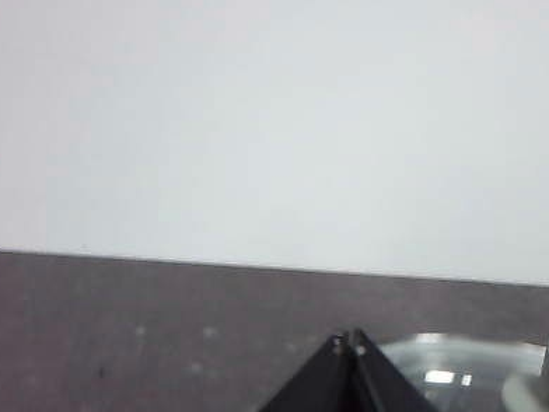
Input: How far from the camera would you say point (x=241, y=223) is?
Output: 0.829 m.
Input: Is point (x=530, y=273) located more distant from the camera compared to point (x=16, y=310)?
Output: Yes.
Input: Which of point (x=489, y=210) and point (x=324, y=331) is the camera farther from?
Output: Point (x=489, y=210).
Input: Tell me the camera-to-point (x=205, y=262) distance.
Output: 0.835 m.
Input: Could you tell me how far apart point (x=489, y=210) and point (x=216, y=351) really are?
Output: 0.477 m.
